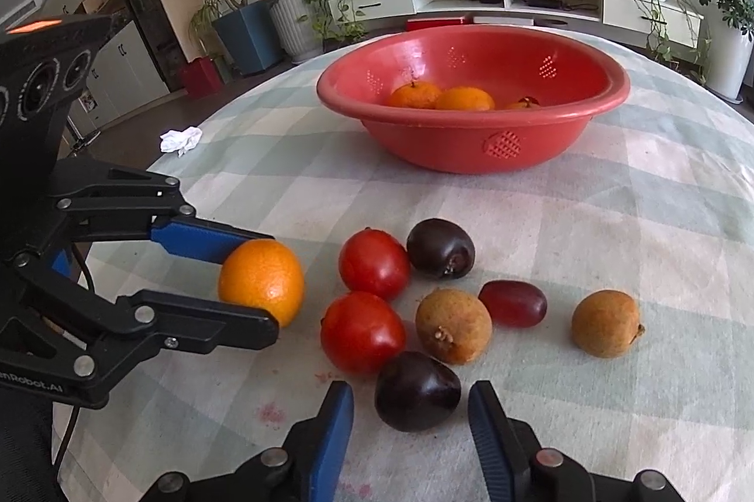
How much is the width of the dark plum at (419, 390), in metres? The dark plum at (419, 390): about 0.03 metres.
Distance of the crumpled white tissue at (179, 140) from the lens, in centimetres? The depth is 30 centimetres.
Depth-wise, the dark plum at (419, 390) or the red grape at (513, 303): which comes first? That would be the dark plum.
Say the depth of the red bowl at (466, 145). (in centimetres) 16 centimetres or so.
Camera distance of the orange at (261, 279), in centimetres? Close to 13 centimetres.
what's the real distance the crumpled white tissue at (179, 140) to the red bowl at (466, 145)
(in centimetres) Around 32 centimetres.
